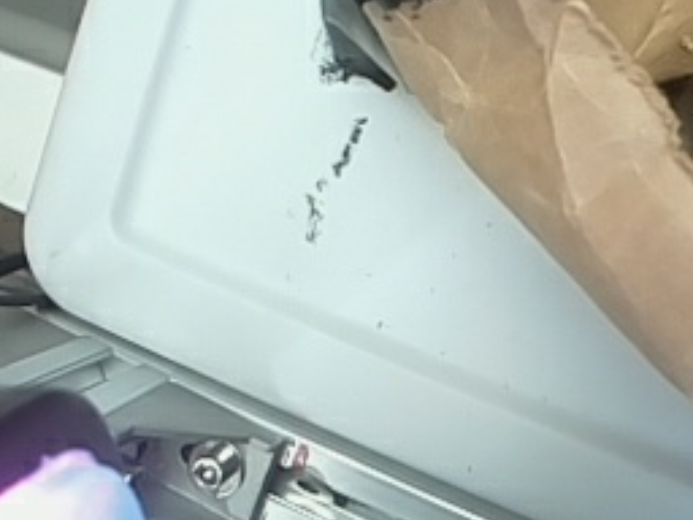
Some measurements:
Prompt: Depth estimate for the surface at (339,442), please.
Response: I'd estimate 24.6 centimeters.

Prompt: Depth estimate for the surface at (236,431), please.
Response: I'd estimate 24.5 centimeters.

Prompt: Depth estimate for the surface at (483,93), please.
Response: I'd estimate 10.9 centimeters.

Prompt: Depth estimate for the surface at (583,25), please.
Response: I'd estimate 9.1 centimeters.

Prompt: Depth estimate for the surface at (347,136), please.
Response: I'd estimate 23.4 centimeters.

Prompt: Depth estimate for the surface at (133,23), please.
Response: I'd estimate 24.8 centimeters.

